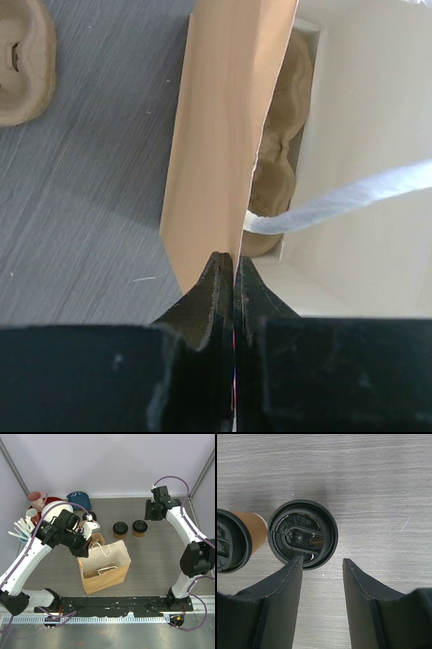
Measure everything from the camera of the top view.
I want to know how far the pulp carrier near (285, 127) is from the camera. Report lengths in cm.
34.8 cm or so.

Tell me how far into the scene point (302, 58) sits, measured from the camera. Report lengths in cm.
It's about 33.1 cm away.

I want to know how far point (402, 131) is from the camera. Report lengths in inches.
Depth: 9.7 in.

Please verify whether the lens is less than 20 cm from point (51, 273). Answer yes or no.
no

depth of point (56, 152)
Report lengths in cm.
About 35.1 cm from the camera.

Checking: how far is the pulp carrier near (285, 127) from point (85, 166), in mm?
roughly 192 mm

